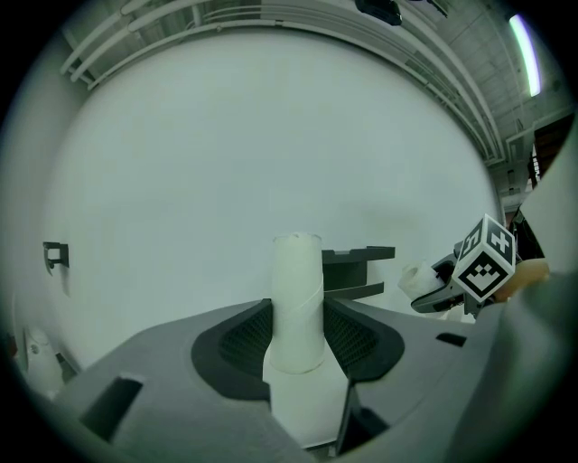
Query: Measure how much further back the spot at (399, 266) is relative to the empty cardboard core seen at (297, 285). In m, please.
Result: 0.212
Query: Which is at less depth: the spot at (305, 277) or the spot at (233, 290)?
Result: spot at (305, 277)
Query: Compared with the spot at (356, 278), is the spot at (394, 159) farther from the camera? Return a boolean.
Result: True
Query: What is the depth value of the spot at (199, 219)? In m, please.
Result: 0.247
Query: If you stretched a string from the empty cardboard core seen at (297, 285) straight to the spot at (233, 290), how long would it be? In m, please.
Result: 0.201
